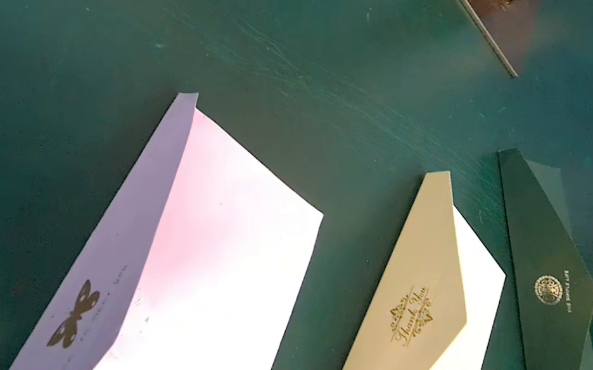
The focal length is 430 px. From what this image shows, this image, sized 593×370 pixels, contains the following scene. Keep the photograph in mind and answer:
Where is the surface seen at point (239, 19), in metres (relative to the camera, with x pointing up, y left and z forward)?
(0.090, 0.034, 0.237)

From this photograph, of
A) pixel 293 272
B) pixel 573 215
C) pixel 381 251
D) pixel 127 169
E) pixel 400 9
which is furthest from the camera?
pixel 573 215

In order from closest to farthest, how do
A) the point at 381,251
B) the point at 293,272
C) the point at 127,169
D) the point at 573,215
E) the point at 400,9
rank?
the point at 127,169 → the point at 293,272 → the point at 381,251 → the point at 400,9 → the point at 573,215

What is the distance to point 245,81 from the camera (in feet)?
0.772

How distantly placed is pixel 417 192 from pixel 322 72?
10.8 cm

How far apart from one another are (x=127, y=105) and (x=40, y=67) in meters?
0.041

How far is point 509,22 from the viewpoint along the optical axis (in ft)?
1.441

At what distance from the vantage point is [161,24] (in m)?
0.206

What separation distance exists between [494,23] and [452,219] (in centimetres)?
22.6

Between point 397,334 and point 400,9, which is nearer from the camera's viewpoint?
point 397,334

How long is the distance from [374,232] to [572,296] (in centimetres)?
16.6

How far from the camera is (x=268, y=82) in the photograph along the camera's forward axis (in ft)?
0.807

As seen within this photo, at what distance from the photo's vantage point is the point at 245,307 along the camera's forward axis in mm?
221

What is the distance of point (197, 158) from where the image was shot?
0.211 m

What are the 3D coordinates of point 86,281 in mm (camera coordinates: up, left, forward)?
(-35, 82, 161)

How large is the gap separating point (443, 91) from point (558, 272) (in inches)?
5.89

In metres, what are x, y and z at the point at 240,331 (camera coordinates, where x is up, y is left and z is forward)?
(-0.067, 0.030, 0.218)

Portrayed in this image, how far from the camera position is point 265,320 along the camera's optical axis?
228 mm

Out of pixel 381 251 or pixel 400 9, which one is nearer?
pixel 381 251

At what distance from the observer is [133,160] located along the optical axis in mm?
191

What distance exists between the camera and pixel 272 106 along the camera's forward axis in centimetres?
24.6

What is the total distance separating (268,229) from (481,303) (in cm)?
19.2

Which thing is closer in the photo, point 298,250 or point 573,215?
point 298,250
